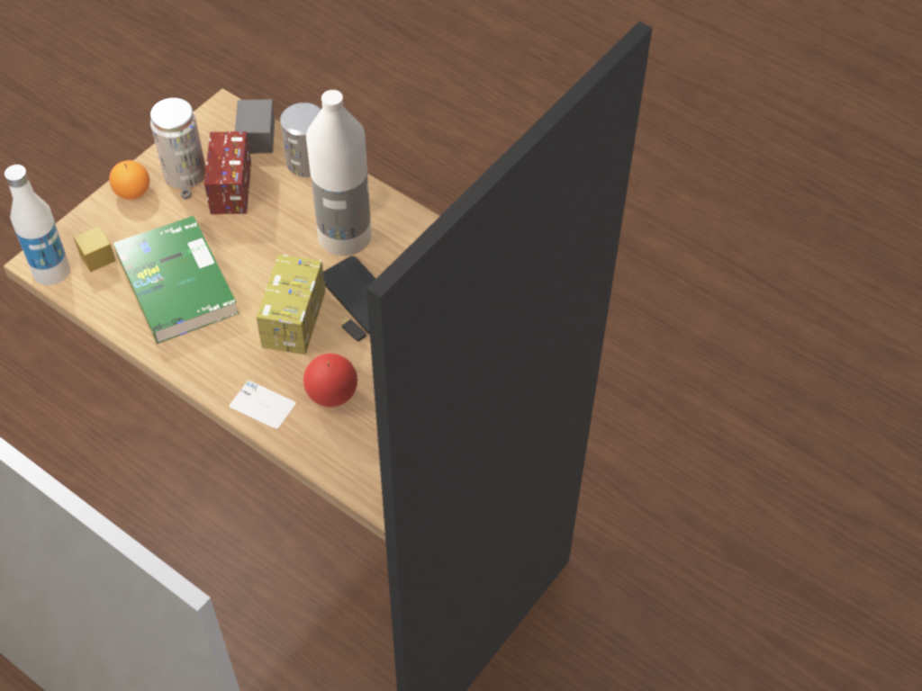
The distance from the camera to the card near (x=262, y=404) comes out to 2.08 m.
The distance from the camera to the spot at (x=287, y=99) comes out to 3.70 m.
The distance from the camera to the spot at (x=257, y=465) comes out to 3.04 m.
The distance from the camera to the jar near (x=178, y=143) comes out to 2.24 m.
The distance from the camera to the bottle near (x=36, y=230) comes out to 2.11 m.
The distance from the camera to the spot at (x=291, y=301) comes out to 2.10 m.
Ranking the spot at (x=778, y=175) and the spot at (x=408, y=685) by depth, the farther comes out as the spot at (x=778, y=175).
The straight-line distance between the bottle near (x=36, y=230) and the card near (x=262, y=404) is 0.44 m.
